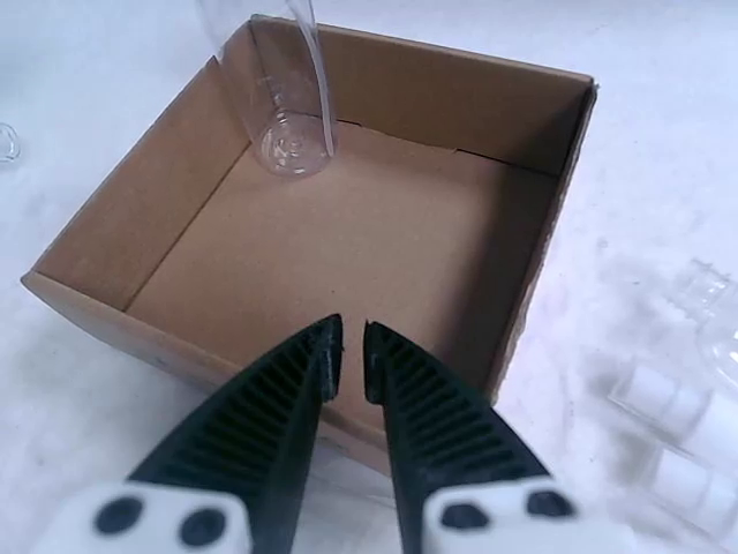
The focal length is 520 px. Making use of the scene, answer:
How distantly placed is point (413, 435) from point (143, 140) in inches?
7.04

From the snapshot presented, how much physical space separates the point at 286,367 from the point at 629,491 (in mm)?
131

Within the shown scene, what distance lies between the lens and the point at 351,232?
0.247 metres

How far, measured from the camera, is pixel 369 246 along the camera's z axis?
0.242 metres

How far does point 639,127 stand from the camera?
0.270 metres

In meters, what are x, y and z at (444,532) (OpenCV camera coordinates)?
(0.009, 0.036, 0.074)

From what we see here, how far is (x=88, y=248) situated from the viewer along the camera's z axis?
0.205m

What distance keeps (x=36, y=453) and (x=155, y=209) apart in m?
0.110

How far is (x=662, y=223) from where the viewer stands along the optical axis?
0.236m

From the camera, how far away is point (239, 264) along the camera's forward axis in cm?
24.3

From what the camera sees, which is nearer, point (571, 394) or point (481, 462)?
point (481, 462)

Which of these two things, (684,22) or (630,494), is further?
(684,22)

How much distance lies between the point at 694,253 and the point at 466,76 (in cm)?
12.5

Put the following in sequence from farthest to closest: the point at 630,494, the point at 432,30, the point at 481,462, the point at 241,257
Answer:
the point at 432,30 > the point at 241,257 > the point at 630,494 > the point at 481,462

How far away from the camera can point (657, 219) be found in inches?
9.35

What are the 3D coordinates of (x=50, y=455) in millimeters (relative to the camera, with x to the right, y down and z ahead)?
(-131, 71, 206)

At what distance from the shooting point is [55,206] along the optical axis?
284 millimetres

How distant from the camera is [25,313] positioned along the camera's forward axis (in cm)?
24.6

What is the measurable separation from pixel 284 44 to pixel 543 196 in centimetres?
13.5

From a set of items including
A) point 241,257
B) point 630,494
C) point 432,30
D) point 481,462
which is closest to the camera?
point 481,462

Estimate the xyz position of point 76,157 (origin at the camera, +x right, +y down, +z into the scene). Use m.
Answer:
(-0.177, -0.070, 0.304)

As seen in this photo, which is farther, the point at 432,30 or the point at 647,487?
the point at 432,30

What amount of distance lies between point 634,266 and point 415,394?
156mm
